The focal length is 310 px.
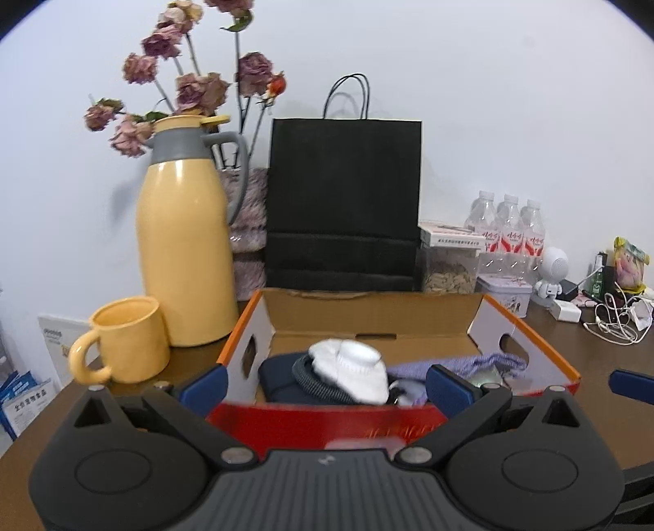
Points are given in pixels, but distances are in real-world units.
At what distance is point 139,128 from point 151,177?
0.112m

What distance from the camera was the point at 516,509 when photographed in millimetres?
37

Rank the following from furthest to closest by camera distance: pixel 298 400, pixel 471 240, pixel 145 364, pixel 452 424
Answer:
pixel 471 240 > pixel 145 364 > pixel 298 400 > pixel 452 424

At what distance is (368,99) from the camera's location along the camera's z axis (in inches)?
19.79

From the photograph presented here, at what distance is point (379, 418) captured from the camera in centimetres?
19.6

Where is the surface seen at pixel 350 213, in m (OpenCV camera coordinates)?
(0.037, -0.134, 0.482)

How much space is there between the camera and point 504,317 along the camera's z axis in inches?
13.76

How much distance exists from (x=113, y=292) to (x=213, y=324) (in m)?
0.519

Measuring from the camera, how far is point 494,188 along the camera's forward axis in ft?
1.781

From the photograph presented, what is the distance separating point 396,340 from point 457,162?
1.279ft

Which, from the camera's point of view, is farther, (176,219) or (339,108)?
(339,108)

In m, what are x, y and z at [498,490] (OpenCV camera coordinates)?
(0.033, 0.038, 0.043)

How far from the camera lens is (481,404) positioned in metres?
0.080

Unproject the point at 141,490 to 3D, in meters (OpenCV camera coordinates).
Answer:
(-0.037, 0.038, 0.042)

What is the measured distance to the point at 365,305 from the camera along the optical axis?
409 mm

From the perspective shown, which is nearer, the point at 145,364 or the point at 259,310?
the point at 145,364

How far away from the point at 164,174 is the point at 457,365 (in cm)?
39.1

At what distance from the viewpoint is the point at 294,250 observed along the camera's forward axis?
1.665ft

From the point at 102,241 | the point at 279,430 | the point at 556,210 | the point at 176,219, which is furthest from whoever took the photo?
the point at 102,241

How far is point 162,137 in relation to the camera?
1.026ft

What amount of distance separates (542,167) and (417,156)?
0.355 metres

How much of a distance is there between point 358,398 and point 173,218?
0.965 feet

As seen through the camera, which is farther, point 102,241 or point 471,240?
point 102,241
